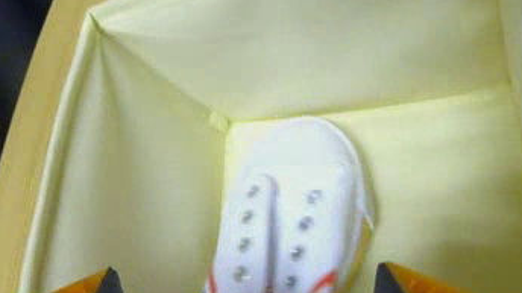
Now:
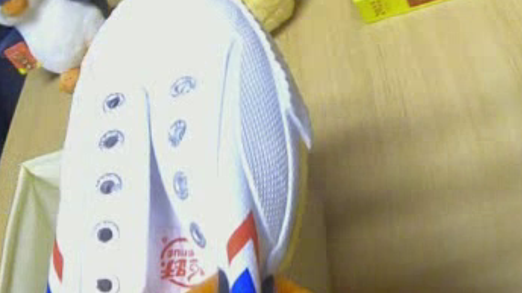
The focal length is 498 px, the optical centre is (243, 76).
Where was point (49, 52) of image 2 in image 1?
out of view
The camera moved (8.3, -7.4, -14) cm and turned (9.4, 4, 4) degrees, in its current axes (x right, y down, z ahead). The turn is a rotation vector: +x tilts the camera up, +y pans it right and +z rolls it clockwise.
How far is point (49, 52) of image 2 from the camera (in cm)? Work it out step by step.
Match in image 1: out of view, so can't triangulate
Depth ≈ 65.5 cm
